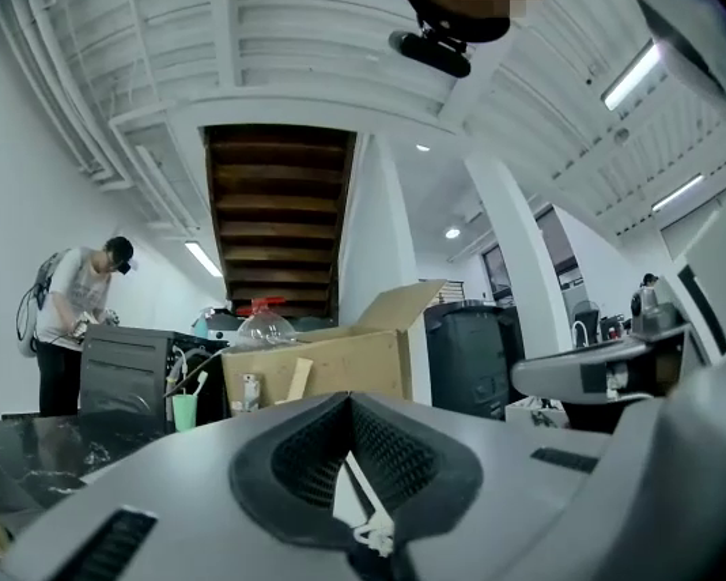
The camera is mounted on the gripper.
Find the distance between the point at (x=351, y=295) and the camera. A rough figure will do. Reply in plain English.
From the viewpoint of this photo, the point at (x=351, y=295) is 2.1 m away.
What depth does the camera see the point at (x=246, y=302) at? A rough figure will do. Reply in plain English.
The distance between the lens and the point at (x=246, y=302) is 2.3 m.
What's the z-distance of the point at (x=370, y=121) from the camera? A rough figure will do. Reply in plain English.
The z-distance from the camera to the point at (x=370, y=121) is 1.3 m.
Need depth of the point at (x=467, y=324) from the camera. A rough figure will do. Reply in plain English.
The distance between the lens and the point at (x=467, y=324) is 1.1 m.
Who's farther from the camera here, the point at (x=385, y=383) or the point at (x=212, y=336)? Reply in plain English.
Given the point at (x=385, y=383) and the point at (x=212, y=336), the farther one from the lens is the point at (x=212, y=336).
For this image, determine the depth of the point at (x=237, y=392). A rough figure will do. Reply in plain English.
The distance between the camera and the point at (x=237, y=392) comes out to 0.5 m.
